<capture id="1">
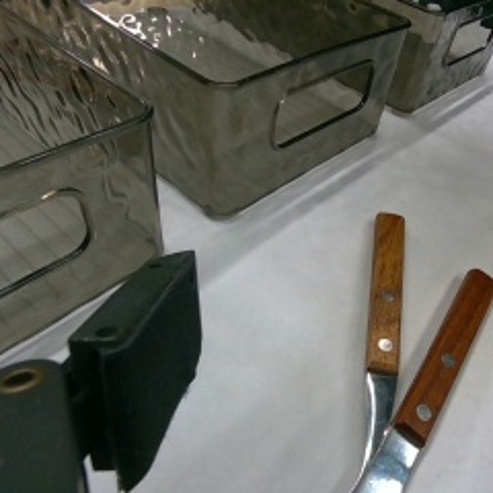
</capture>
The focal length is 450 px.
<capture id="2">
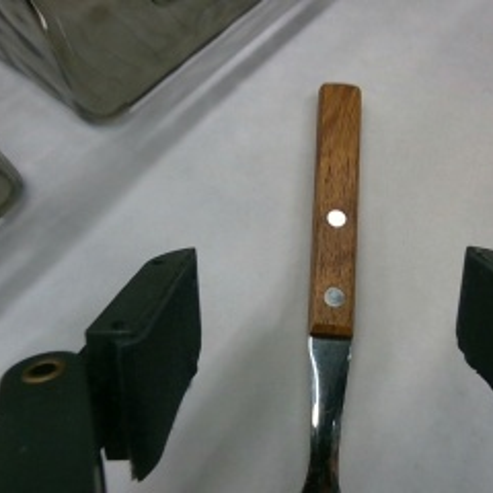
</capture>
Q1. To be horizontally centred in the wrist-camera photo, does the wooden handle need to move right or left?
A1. left

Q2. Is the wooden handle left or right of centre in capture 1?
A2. right

